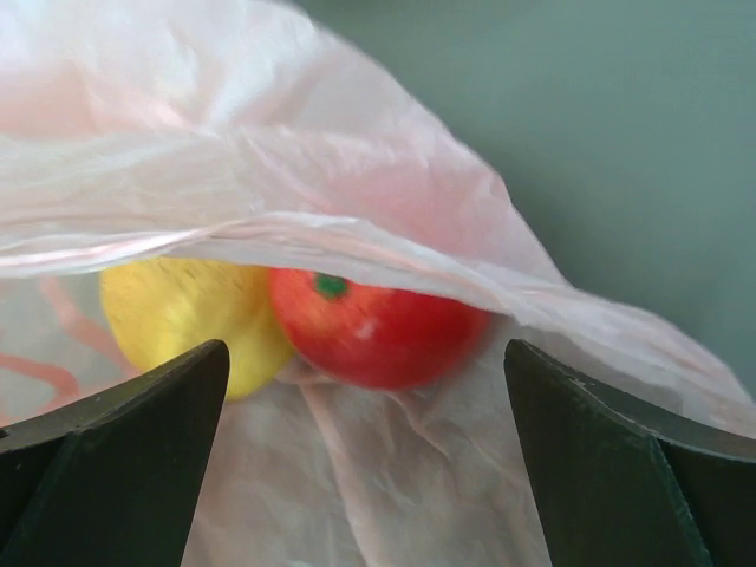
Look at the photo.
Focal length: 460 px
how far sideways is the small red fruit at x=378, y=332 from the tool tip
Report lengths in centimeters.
0.4 cm to the right
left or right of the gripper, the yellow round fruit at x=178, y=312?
Left
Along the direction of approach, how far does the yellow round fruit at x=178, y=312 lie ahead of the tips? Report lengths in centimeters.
1.5 cm
